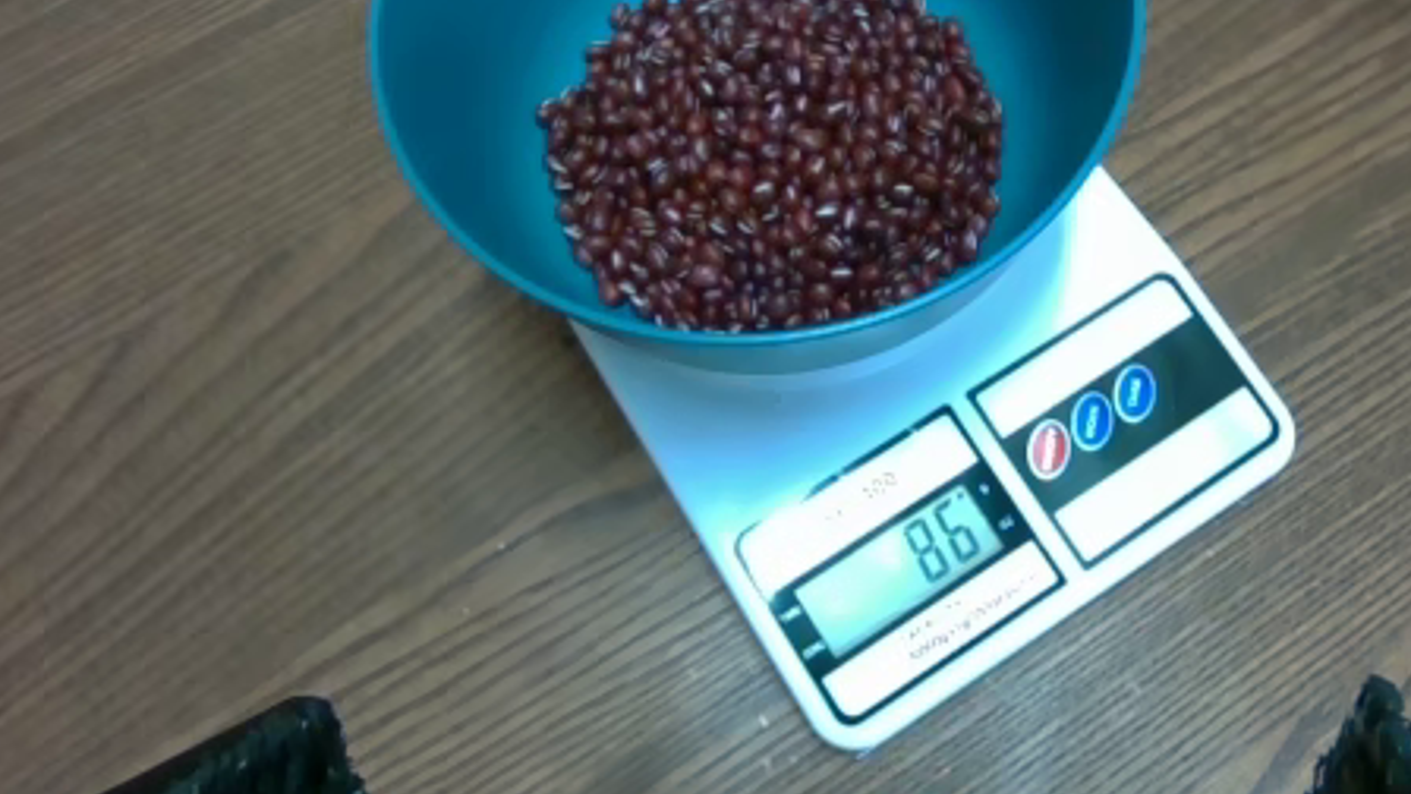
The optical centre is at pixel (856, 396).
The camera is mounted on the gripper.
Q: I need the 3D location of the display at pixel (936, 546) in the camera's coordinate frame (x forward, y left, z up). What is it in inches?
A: [10.5, -0.8, -1.5]
